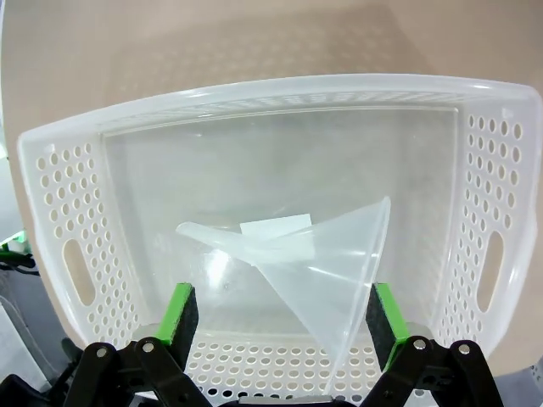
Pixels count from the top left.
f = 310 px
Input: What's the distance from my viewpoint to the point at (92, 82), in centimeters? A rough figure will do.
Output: I'd say 20 centimeters.
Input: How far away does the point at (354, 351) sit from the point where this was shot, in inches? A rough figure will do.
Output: I'd say 9 inches.
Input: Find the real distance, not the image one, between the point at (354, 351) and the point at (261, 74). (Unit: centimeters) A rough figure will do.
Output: Estimated: 22 centimeters.
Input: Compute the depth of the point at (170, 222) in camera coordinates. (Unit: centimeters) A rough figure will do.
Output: Maybe 23 centimeters.
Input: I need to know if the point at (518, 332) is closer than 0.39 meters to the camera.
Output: yes
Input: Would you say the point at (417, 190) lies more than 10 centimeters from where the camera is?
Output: yes
